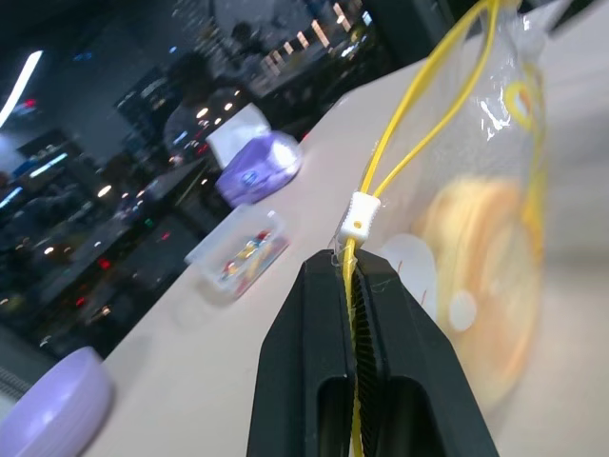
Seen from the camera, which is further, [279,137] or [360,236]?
[279,137]

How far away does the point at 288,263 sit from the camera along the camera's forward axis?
0.392 m

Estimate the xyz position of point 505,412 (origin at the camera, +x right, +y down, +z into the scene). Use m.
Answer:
(0.088, 0.081, 0.167)

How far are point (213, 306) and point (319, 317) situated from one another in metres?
0.372

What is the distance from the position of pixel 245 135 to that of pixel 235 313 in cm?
30.1

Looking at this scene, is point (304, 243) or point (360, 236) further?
point (304, 243)

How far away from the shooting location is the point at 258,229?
18.76 inches

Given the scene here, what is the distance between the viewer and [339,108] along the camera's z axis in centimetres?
70.1

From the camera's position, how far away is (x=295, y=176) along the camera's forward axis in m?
0.570

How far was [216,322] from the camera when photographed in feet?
1.274

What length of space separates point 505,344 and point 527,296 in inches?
1.17

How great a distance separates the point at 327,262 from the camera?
8.5 cm

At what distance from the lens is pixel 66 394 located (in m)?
0.369

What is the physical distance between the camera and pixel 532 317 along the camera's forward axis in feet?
0.616

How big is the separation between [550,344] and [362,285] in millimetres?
149

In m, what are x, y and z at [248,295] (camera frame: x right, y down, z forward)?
(-0.058, 0.067, 0.390)

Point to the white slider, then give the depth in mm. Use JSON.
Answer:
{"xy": [358, 215], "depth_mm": 93}

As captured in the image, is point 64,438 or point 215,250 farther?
point 215,250
